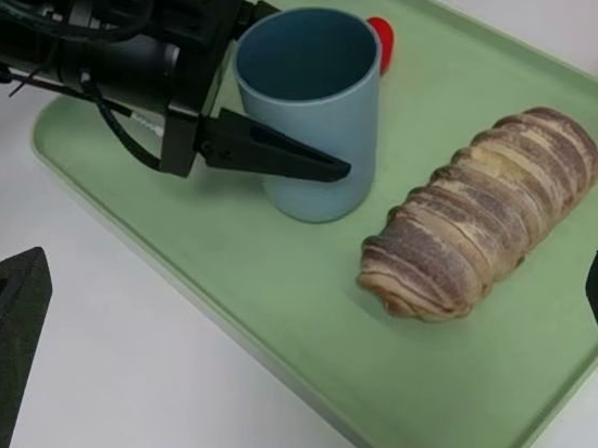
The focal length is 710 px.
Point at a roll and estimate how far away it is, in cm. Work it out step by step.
Location: (480, 213)
Edge pixels: (383, 306), (578, 122)
Apparent size = sqrt((578 - 383)^2 + (306 - 122)^2) = 268 px
True size: about 14.9 cm
Depth = focal length * true size / apparent size = 710 * 14.9 / 268 = 39.5 cm
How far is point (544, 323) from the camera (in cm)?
37.1
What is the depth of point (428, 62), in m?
0.47
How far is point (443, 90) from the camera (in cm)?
45.8
